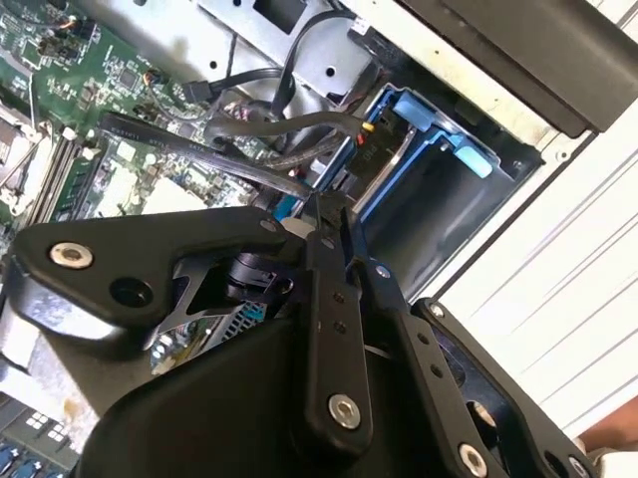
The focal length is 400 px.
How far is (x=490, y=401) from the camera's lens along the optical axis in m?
0.09

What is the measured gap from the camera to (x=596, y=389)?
0.37m

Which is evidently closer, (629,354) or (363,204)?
(363,204)

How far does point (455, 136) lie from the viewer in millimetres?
177

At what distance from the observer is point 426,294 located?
0.18 m

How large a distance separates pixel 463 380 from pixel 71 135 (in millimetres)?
333

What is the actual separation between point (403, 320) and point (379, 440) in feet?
0.10

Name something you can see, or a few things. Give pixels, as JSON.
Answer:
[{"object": "thin black wire plug", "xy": [368, 149]}]

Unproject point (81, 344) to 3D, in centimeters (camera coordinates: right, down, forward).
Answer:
(-3.9, 1.8, 6.4)

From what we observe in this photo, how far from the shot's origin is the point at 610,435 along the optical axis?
1.740 ft

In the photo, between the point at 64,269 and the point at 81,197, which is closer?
the point at 64,269

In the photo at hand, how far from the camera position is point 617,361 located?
0.36m

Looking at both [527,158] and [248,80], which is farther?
[248,80]

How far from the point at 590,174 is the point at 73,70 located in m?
0.42

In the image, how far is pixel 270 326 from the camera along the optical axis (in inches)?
3.35

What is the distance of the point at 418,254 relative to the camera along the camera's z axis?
0.22 m

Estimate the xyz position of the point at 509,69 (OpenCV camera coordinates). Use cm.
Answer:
(6.8, -5.9, 13.7)

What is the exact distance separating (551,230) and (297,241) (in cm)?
28.9
